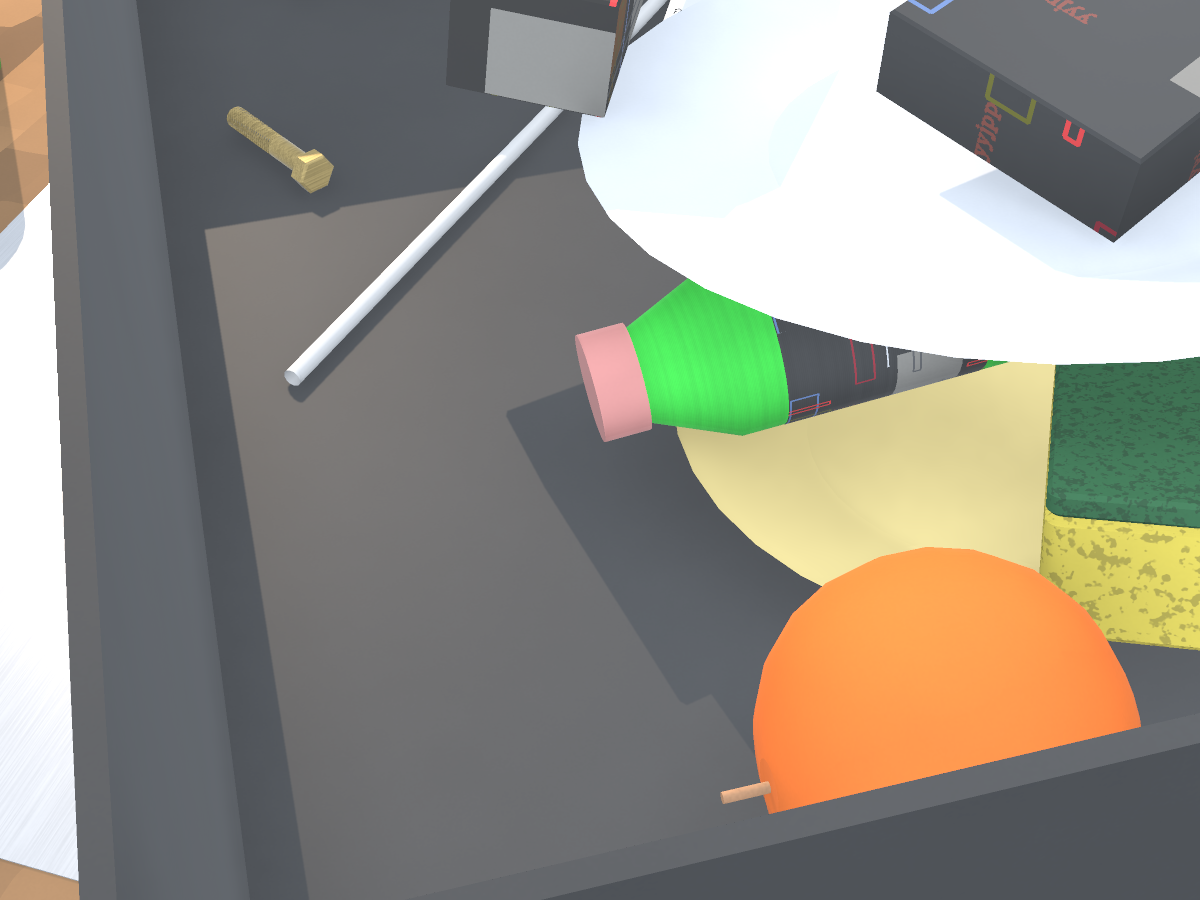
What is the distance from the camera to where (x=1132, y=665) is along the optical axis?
1.410 feet

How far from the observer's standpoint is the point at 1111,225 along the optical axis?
0.426 meters

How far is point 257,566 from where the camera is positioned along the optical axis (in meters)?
0.462

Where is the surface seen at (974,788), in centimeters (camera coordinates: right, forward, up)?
(4.4, 20.2, -4.0)

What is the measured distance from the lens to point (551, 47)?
46.9cm

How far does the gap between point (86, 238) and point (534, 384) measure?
22.2cm

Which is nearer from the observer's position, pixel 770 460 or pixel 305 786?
pixel 305 786

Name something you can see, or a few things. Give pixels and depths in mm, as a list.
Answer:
- bolt (300, 162): 584 mm

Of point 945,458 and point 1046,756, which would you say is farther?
point 945,458

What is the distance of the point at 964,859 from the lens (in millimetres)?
211

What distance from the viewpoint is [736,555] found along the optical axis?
1.511ft

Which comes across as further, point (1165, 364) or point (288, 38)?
point (288, 38)

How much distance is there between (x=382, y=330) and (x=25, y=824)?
0.634ft

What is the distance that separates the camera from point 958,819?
8.03 inches

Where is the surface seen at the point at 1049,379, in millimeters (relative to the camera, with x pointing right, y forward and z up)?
(133, 505, 21)

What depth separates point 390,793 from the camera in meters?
0.406

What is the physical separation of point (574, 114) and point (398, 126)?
0.211 feet

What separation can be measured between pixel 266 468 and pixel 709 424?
0.130 metres
